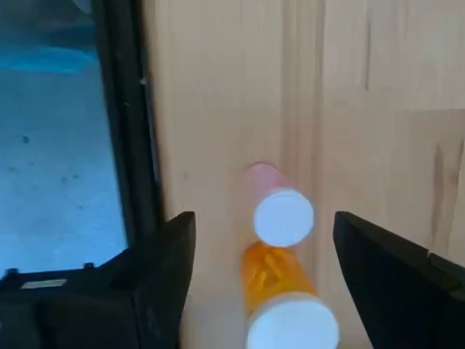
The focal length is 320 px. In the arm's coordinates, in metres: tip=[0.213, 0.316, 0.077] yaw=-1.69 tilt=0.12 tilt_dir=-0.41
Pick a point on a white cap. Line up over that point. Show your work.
White cap: pixel (283, 217)
Where the gripper would land: (261, 199)
Offset right in the picture ~ 0.010 m
Offset up in the picture ~ -0.008 m
Picture right, in the arm's axes = (cos(yaw), sin(yaw)) = (cos(-1.69), sin(-1.69)) = (-0.119, -0.993)
Picture up, in the arm's axes = (-sin(yaw), cos(yaw)) = (0.993, -0.119)
Move = offset right * picture right + offset up * picture up = 0.010 * (-0.119, -0.993) + (-0.008) * (0.993, -0.119) = (-0.009, -0.009) m
New position = tip + move = (0.213, 0.316) + (-0.009, -0.009) = (0.204, 0.307) m
Distance to move = sqrt((-0.009)**2 + (-0.009)**2) = 0.013 m
Lined up before the move (within 0.02 m)? 0.013 < 0.02, so yes
